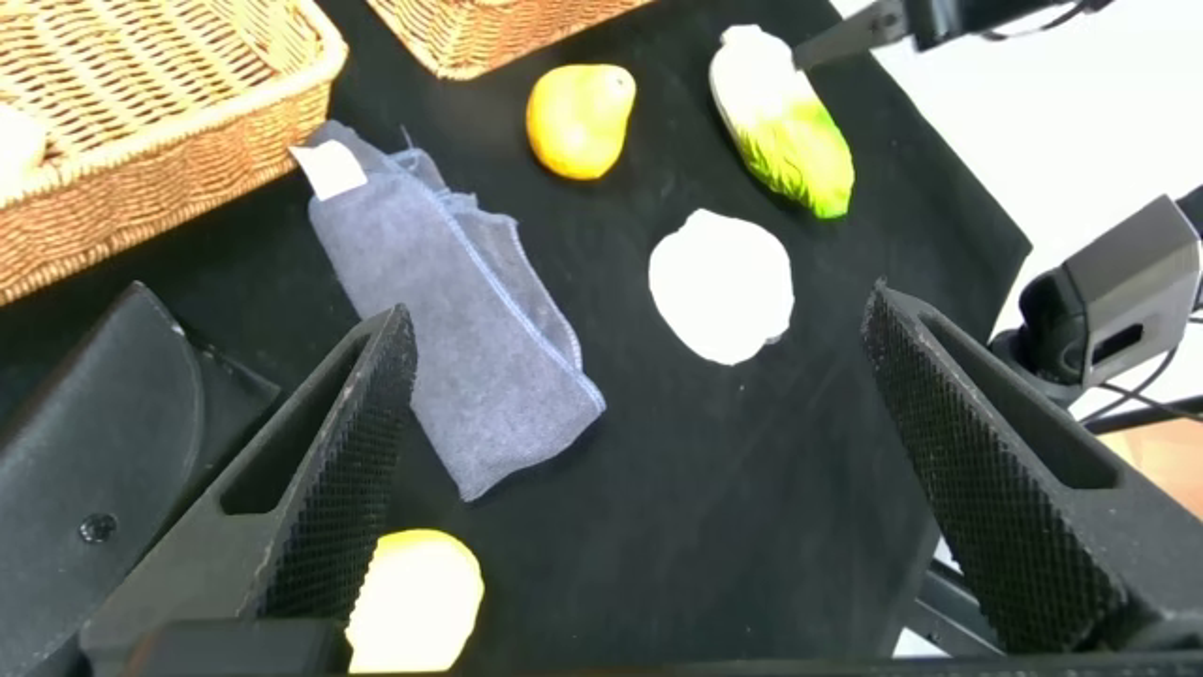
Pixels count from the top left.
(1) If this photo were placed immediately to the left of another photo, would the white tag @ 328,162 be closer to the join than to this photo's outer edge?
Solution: no
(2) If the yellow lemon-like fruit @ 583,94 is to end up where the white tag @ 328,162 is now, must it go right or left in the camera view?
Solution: left
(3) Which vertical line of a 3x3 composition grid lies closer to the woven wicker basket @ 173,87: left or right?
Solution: left
